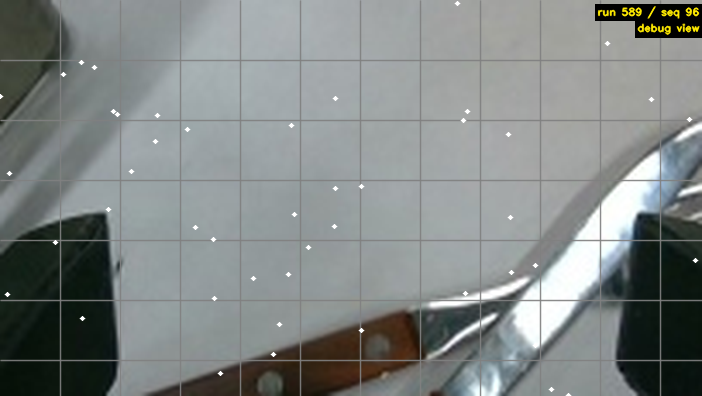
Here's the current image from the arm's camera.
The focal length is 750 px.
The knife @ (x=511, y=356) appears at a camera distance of 186 millimeters.
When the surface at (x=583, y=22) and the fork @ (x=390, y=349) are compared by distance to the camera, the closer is the fork @ (x=390, y=349).
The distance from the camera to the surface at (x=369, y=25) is 208 millimeters.
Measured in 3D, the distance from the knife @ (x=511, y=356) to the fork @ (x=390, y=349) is 31 millimeters.
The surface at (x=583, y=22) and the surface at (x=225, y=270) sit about 120 millimeters from each other.
